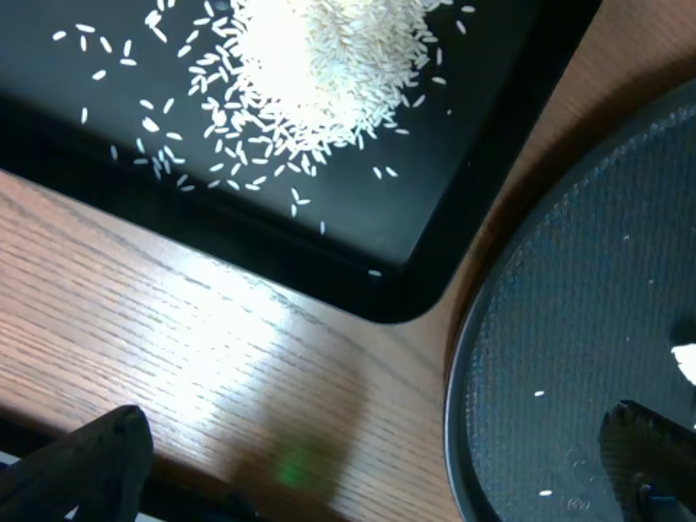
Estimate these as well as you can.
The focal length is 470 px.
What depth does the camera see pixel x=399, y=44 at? 206mm
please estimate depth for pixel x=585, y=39 208mm
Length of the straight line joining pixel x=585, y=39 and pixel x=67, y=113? 235mm
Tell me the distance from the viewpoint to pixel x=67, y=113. 214mm
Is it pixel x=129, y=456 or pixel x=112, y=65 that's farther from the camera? pixel x=112, y=65
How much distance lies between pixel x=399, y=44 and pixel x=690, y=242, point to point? 181mm
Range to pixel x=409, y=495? 282mm
